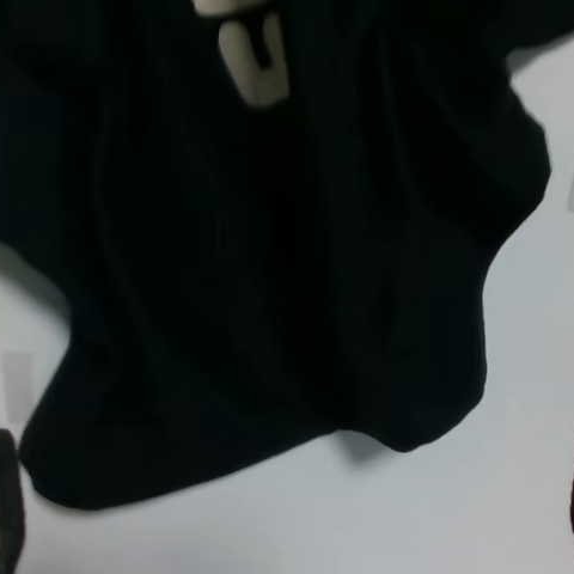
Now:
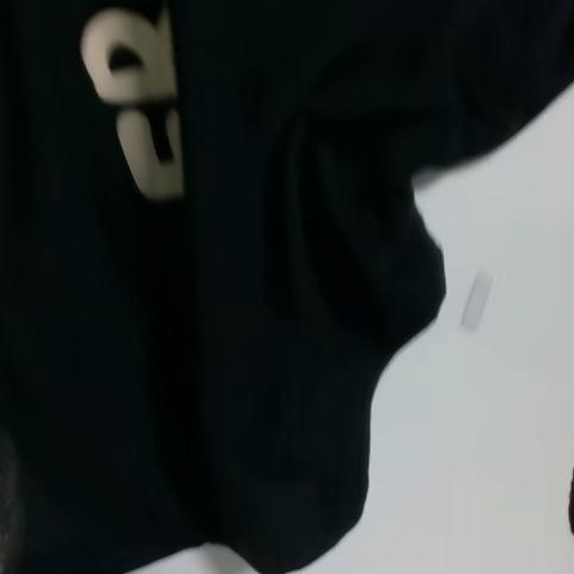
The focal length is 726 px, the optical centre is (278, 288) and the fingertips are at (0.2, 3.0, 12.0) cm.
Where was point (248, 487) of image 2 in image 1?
[372, 371]
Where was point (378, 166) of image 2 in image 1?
[472, 50]
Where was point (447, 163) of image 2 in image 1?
[540, 43]
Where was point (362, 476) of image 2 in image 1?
[480, 359]
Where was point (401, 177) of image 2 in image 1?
[497, 58]
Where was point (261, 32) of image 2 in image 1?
out of view
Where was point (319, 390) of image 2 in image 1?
[431, 278]
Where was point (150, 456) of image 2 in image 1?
[278, 351]
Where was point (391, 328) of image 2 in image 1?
[498, 213]
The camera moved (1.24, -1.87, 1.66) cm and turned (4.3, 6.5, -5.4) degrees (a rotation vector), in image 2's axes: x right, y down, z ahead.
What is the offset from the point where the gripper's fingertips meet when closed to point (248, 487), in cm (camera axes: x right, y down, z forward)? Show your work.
Match in image 1: (372, 371)
Lens distortion: small
Corrected for the turn = (372, 371) rotated by (-4.3, -6.5, 5.4) degrees = (279, 431)
Disparity in y = 431 - 487 = -56 px
Pixels from centre = 431 - 288 = 143 px
Depth = (focal length * move down - pixels from centre * move ahead) / disparity = (726 * (-1.87) - 143 * 1.66) / (-56) = (-1357.62 - 237.38) / (-56) = -1595 / (-56) = 28.5 cm
Right of the camera = (x - centre x) * depth / focal length = (248 - 278) * 28.5 / 726 = -1.2 cm
Down from the camera = (y - centre y) * depth / focal length = (487 - 288) * 28.5 / 726 = 7.8 cm
From the fingertips = (right, down, depth) - fingertips = (-1.2, 7.8, 28.5) - (0.2, 3.0, 12.0) = (-1.4, 4.8, 16.5) cm
Between the fingers? no
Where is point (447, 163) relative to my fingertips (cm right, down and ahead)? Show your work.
Match in image 1: (540, 43)
Lens distortion: small, but the shift is too small to rely on once the turn is undone
Depth by eye ~ 33.7 cm
Right of the camera = (x - centre x) * depth / focal length = (447 - 278) * 33.7 / 726 = 7.8 cm
Down from the camera = (y - centre y) * depth / focal length = (163 - 288) * 33.7 / 726 = -5.8 cm
From the fingertips = (right, down, depth) - fingertips = (7.8, -5.8, 33.7) - (0.2, 3.0, 12.0) = (7.6, -8.8, 21.7) cm
Between the fingers? no
